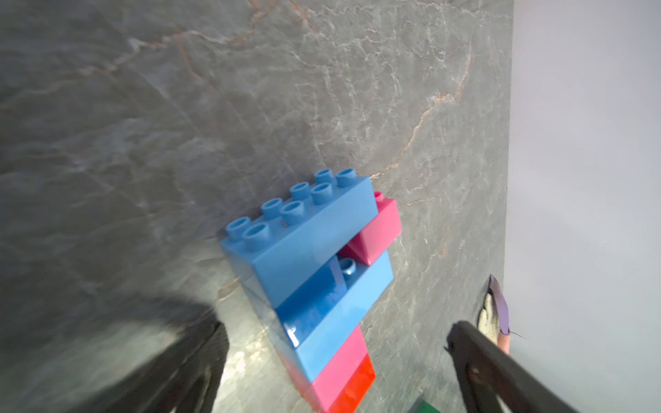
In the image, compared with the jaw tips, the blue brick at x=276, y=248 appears higher.
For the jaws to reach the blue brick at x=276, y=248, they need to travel 2 cm left, 4 cm up and 0 cm forward.
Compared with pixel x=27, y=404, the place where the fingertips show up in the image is higher.
